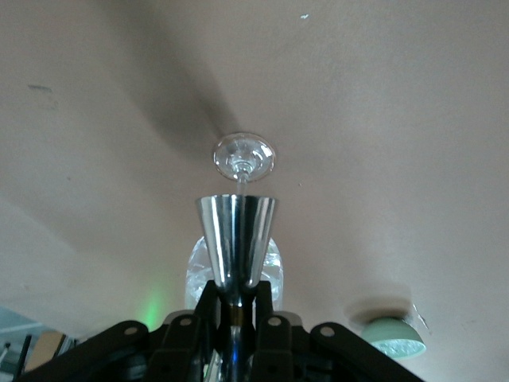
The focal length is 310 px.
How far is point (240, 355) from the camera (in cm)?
13.1
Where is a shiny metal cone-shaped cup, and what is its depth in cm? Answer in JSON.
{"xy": [235, 220], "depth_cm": 13.2}
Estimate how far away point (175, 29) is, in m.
0.246
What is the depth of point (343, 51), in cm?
25.7
